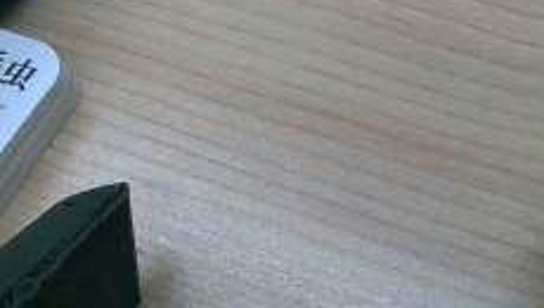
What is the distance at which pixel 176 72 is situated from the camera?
0.420ft

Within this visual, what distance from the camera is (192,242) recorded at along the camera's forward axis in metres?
0.106

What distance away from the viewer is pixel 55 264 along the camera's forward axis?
65 mm

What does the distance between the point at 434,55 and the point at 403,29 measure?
0.011 meters

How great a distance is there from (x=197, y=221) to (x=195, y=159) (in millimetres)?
15

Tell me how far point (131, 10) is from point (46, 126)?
0.133ft

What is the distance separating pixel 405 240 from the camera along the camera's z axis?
10.2cm

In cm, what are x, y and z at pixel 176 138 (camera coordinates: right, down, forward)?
(-2.1, -0.3, 11.9)

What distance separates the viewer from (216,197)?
11.0cm

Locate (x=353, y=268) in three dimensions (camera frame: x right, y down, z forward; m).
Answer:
(0.016, 0.023, 0.100)

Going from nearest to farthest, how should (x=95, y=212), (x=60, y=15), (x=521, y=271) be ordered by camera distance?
(x=95, y=212) < (x=521, y=271) < (x=60, y=15)

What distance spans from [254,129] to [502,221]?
57mm

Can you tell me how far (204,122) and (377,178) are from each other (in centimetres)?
4.1

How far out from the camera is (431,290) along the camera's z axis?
3.81 inches

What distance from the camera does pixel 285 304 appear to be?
98 mm

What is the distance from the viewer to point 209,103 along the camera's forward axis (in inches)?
4.83

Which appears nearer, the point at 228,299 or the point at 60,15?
the point at 228,299

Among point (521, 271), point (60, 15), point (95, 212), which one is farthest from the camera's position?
point (60, 15)

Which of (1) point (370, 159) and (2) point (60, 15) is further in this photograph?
(2) point (60, 15)

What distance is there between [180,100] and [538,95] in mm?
84

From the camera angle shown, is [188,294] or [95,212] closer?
[95,212]

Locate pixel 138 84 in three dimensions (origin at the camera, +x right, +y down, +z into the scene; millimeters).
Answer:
(-32, -17, 127)

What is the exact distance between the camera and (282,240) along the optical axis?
104 millimetres
